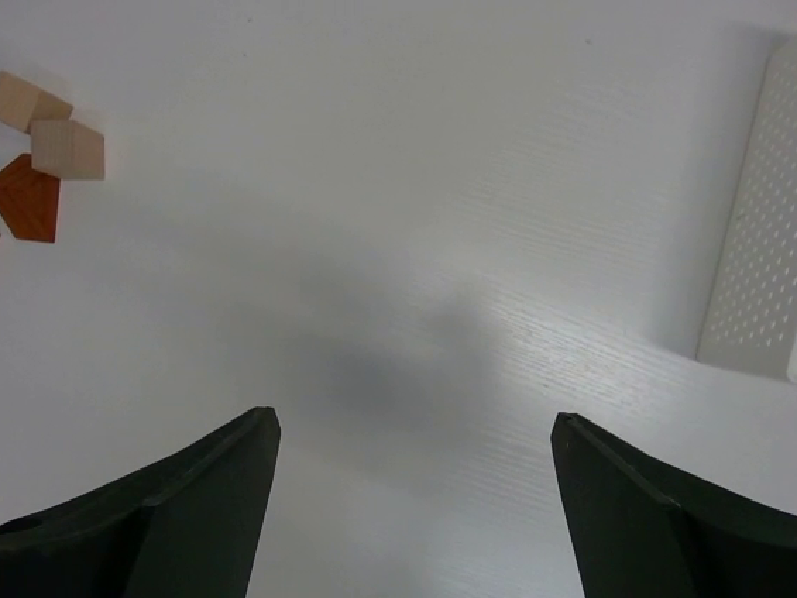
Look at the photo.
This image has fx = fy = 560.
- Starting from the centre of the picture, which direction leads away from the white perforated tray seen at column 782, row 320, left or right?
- left
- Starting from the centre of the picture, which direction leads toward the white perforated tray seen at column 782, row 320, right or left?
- right
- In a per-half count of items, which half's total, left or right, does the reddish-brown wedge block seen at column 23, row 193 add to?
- left
